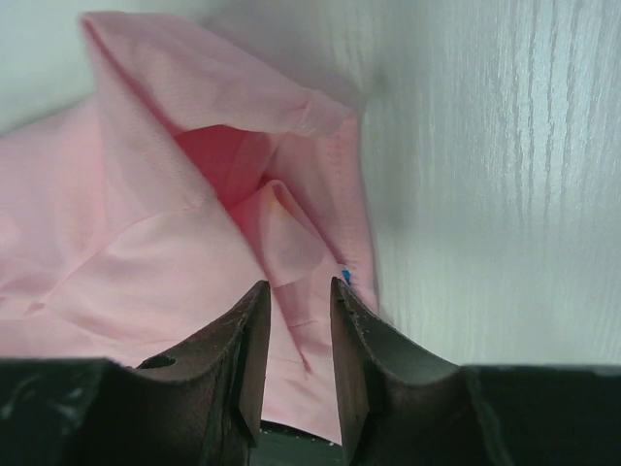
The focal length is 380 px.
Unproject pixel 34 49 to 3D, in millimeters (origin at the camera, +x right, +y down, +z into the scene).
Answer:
(-121, -82, 165)

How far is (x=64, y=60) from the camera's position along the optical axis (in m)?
0.164

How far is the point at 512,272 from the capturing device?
0.509 feet

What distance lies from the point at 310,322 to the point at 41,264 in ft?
0.551

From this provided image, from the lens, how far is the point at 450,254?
15.9cm

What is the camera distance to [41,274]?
22.9cm

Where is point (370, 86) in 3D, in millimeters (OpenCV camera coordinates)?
(21, -53, 134)

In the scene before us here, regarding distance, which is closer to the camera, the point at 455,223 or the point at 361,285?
the point at 455,223

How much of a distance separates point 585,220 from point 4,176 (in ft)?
0.907

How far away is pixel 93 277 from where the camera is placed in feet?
0.688

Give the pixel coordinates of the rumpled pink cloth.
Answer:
(146, 223)

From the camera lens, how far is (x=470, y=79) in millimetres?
124

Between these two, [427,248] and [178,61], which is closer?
[178,61]

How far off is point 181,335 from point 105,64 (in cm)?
15.0

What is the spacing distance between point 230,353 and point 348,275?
0.326 feet

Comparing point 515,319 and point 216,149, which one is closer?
point 216,149

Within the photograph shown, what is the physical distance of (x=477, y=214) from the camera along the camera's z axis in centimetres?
14.6

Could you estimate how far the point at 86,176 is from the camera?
0.622ft
